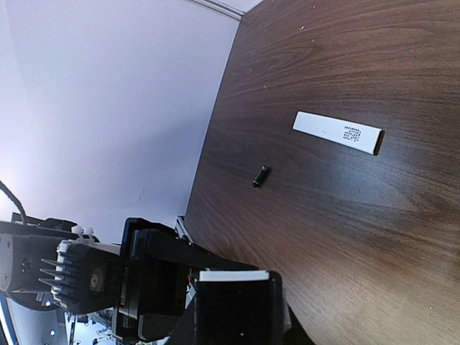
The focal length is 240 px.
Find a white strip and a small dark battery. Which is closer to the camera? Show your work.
White strip: pixel (360, 136), depth ≈ 24.6 cm
Small dark battery: pixel (266, 169), depth ≈ 40.2 cm
Comparison: 24.6 < 40.2
Closer to the camera: white strip
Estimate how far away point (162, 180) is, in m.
0.76
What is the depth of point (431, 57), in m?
0.17
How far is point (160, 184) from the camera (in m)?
0.76
